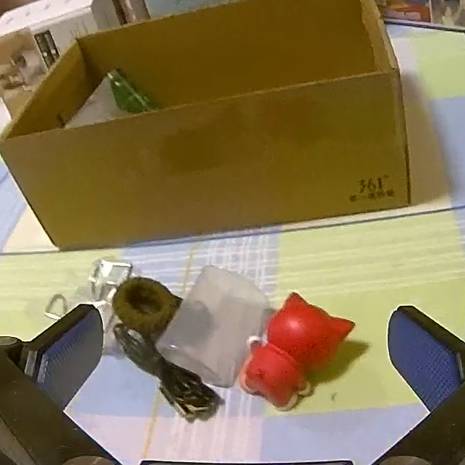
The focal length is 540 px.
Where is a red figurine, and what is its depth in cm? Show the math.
Location: (305, 335)
Endpoints: (261, 394), (319, 307)
Span in pixels = sqrt((319 - 261)^2 + (394 - 307)^2) = 105 px
True span ≈ 6.6 cm
Distance = focal length * true span / span in pixels = 540 * 6.6 / 105 = 33.9 cm
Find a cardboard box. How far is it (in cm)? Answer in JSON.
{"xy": [28, 37], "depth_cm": 69.3}
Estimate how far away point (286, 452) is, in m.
0.300
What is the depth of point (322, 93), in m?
0.381
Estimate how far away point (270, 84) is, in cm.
61.5
